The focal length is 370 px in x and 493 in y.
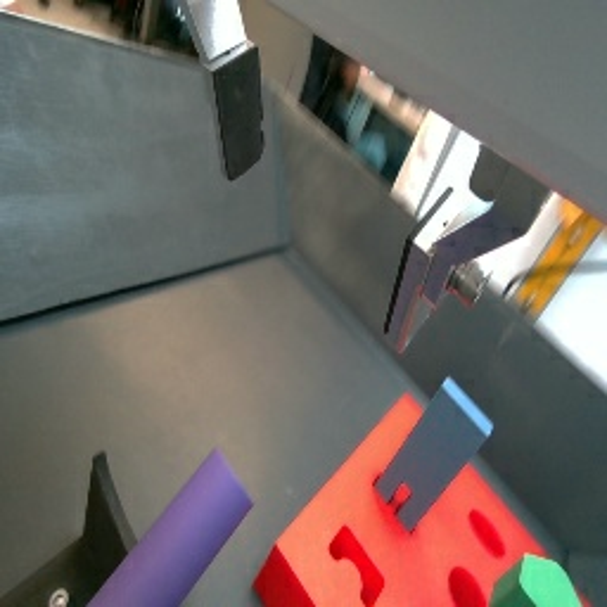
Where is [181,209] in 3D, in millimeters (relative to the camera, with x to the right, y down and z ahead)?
(-145, -88, 464)

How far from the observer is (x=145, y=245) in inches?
16.61

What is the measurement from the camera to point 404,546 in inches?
11.68

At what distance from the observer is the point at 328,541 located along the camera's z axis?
270mm

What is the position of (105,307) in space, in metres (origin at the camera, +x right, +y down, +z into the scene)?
(-0.198, 0.003, 0.380)

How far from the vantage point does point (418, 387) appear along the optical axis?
0.533m

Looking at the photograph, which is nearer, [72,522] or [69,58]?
[72,522]

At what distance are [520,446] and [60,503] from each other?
0.501m

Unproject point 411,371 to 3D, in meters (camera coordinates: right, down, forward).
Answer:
(0.167, 0.074, 0.539)

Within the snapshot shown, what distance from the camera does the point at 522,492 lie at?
471 millimetres

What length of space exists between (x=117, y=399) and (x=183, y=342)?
0.088 metres

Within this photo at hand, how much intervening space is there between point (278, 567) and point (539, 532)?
1.258 ft

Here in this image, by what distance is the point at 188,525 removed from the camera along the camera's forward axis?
181mm

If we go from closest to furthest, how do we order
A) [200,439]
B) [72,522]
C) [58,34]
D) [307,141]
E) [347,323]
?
1. [72,522]
2. [200,439]
3. [58,34]
4. [347,323]
5. [307,141]

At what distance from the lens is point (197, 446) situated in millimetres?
331

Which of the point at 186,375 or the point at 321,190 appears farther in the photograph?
the point at 321,190

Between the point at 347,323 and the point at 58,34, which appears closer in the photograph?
the point at 58,34

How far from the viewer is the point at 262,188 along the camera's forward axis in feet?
1.909

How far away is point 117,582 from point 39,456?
0.141m

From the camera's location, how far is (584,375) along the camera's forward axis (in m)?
0.435

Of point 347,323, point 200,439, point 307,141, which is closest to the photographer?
point 200,439

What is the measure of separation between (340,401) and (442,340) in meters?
0.173

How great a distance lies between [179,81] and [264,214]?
183 millimetres
